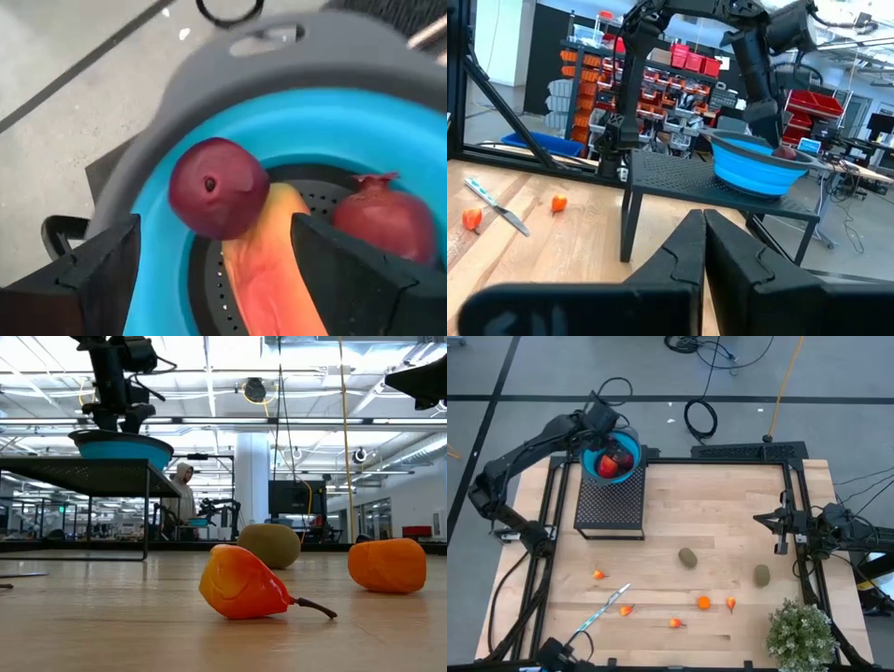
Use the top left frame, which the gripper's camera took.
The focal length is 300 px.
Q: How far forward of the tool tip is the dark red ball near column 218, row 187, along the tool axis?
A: 1.6 centimeters
